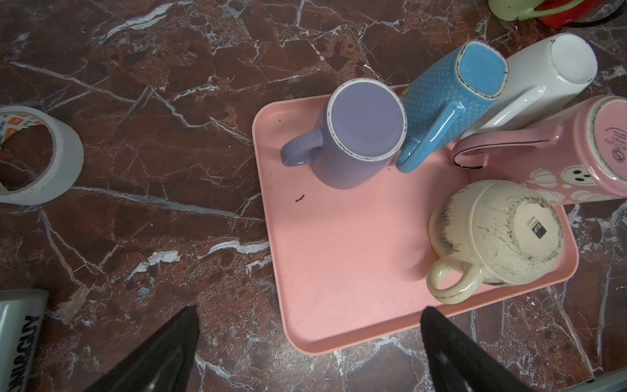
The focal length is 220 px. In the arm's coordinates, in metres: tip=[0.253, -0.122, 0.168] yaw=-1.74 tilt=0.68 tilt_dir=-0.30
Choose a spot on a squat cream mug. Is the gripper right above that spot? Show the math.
Squat cream mug: pixel (498, 234)
Where the gripper would land: (294, 274)
Error right in the picture ≈ 0.174 m
Error up in the picture ≈ 0.038 m
Picture right, in the arm's axes = (cos(yaw), sin(yaw)) = (cos(-1.74), sin(-1.74)) = (-0.168, -0.986)
Picture up, in the arm's axes = (-sin(yaw), cos(yaw)) = (0.986, -0.168)
Move = error right × picture right + error up × picture up = 0.174 × (-0.168, -0.986) + 0.038 × (0.986, -0.168) = (0.008, -0.178) m
New position = tip + move = (0.253, -0.122) + (0.008, -0.178) = (0.261, -0.300) m
Distance to move = √(0.008² + (-0.178)²) = 0.178 m
Lined up (within 0.02 m)? 0.178 ≥ 0.02, so no
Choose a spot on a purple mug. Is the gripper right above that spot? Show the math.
Purple mug: pixel (356, 136)
Where the gripper would land: (294, 274)
Error right in the picture ≈ 0.047 m
Error up in the picture ≈ 0.116 m
Picture right, in the arm's axes = (cos(yaw), sin(yaw)) = (cos(-1.74), sin(-1.74)) = (-0.168, -0.986)
Picture up, in the arm's axes = (-sin(yaw), cos(yaw)) = (0.986, -0.168)
Move = error right × picture right + error up × picture up = 0.047 × (-0.168, -0.986) + 0.116 × (0.986, -0.168) = (0.106, -0.066) m
New position = tip + move = (0.253, -0.122) + (0.106, -0.066) = (0.359, -0.188) m
Distance to move = √(0.106² + (-0.066)²) = 0.125 m
Lined up (within 0.02 m)? 0.125 ≥ 0.02, so no
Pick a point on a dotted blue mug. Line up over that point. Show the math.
Dotted blue mug: pixel (451, 88)
Where the gripper would land: (294, 274)
Error right in the picture ≈ 0.132 m
Error up in the picture ≈ 0.156 m
Picture right, in the arm's axes = (cos(yaw), sin(yaw)) = (cos(-1.74), sin(-1.74)) = (-0.168, -0.986)
Picture up, in the arm's axes = (-sin(yaw), cos(yaw)) = (0.986, -0.168)
Move = error right × picture right + error up × picture up = 0.132 × (-0.168, -0.986) + 0.156 × (0.986, -0.168) = (0.132, -0.156) m
New position = tip + move = (0.253, -0.122) + (0.132, -0.156) = (0.385, -0.278) m
Distance to move = √(0.132² + (-0.156)²) = 0.204 m
Lined up already (within 0.02 m)? 0.204 ≥ 0.02, so no
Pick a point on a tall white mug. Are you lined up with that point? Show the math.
Tall white mug: pixel (543, 75)
Where the gripper would land: (294, 274)
Error right in the picture ≈ 0.233 m
Error up in the picture ≈ 0.179 m
Picture right, in the arm's axes = (cos(yaw), sin(yaw)) = (cos(-1.74), sin(-1.74)) = (-0.168, -0.986)
Picture up, in the arm's axes = (-sin(yaw), cos(yaw)) = (0.986, -0.168)
Move = error right × picture right + error up × picture up = 0.233 × (-0.168, -0.986) + 0.179 × (0.986, -0.168) = (0.137, -0.260) m
New position = tip + move = (0.253, -0.122) + (0.137, -0.260) = (0.390, -0.382) m
Distance to move = √(0.137² + (-0.260)²) = 0.294 m
Lined up (within 0.02 m)? 0.294 ≥ 0.02, so no
